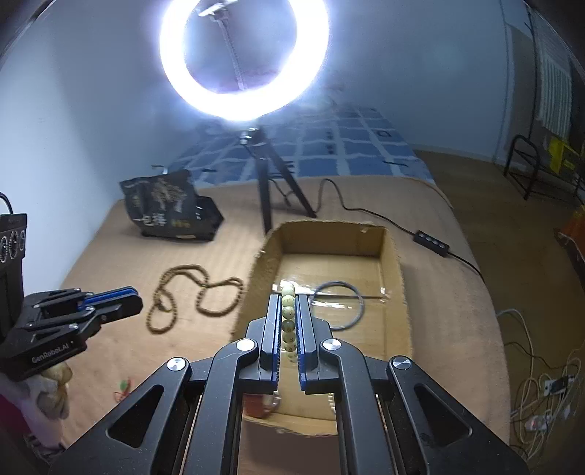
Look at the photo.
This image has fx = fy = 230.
camera depth of the point at 307,292: 30 centimeters
viewer distance to the point at 403,397: 5 centimeters
distant one of the point at 466,355, the point at 453,165: the point at 453,165
